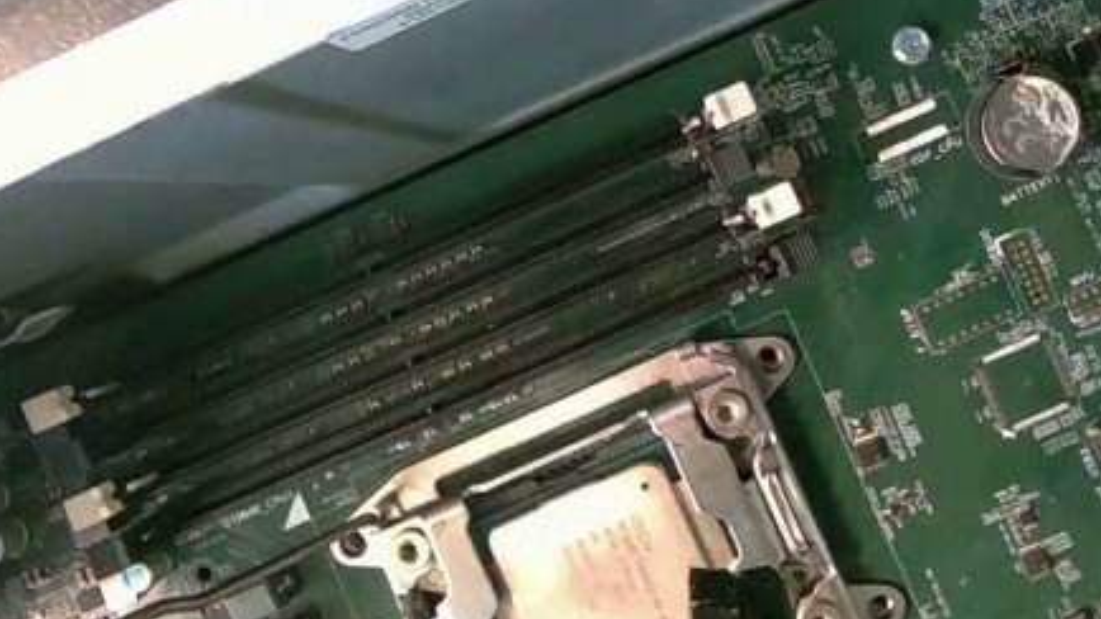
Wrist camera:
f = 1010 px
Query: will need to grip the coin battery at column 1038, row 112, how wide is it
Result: Roughly 2.0 cm.
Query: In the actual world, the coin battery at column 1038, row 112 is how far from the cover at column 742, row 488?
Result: Roughly 9.4 cm.
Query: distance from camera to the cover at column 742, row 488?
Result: Roughly 19.8 cm.
